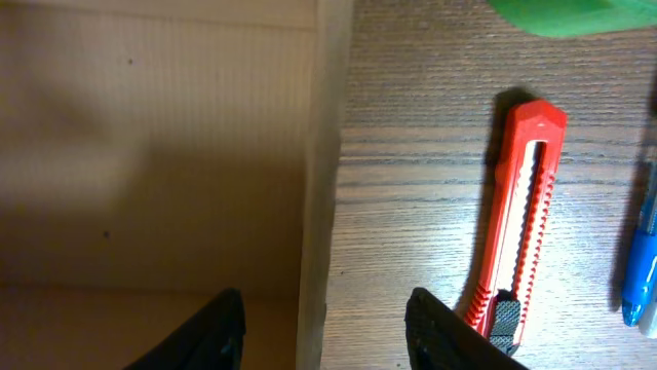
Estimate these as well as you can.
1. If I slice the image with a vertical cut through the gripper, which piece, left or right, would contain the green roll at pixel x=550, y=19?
right
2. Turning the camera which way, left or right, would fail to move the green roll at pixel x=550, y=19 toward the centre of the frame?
left
